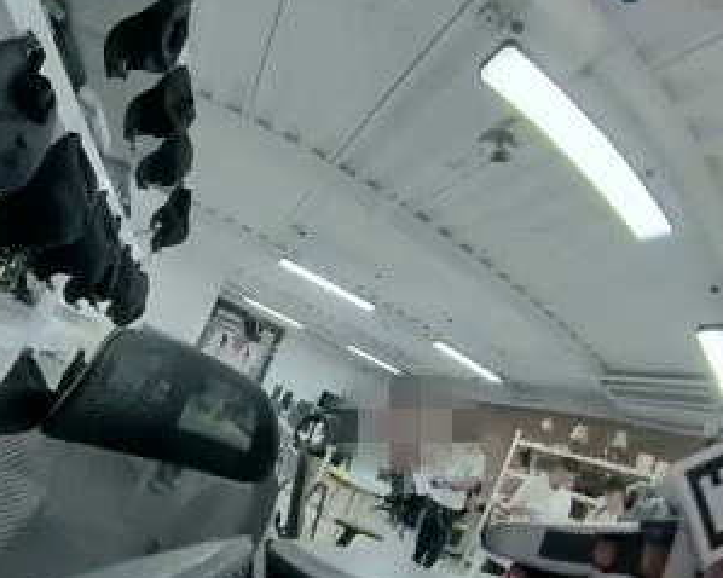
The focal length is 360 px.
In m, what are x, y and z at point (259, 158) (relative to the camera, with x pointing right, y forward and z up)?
(-0.835, 3.096, 1.166)

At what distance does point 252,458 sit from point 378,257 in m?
3.684

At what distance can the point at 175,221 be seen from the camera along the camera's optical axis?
156.6 cm

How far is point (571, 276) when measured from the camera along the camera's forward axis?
3152mm

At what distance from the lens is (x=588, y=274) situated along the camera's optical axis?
301.5 cm

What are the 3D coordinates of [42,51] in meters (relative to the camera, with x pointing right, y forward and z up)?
(-0.376, 0.327, 0.336)

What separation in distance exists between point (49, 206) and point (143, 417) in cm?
37.0

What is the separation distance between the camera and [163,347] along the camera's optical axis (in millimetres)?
442

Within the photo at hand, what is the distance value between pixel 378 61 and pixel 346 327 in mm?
3760

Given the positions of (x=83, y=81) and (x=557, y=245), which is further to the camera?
(x=557, y=245)

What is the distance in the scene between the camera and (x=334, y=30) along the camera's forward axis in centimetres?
185.8

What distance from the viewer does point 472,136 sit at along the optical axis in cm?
228.1

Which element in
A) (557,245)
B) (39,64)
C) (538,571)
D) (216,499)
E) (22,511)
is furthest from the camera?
(557,245)

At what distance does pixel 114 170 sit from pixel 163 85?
0.443 metres

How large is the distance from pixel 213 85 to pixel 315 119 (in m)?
0.785

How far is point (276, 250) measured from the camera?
4.711 m

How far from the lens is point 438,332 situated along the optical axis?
16.905ft

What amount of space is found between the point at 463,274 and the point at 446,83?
1788 millimetres

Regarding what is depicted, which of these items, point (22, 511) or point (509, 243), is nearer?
point (22, 511)

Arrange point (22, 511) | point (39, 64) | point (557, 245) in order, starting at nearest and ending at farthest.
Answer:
point (22, 511), point (39, 64), point (557, 245)

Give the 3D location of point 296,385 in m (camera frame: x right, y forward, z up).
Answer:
(-0.942, 5.255, -1.439)

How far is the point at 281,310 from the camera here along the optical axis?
16.967 feet

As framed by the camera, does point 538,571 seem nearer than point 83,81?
Yes
